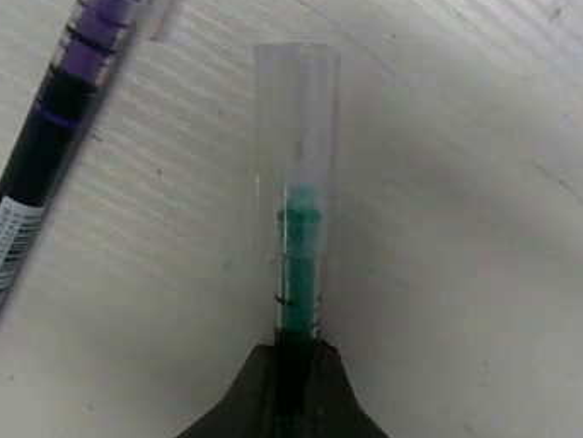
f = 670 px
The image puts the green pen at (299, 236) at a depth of 13.6 cm.
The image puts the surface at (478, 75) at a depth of 12.7 cm.
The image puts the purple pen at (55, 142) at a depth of 13.1 cm.
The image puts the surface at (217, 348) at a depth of 14.8 cm.
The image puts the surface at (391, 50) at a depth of 12.7 cm.
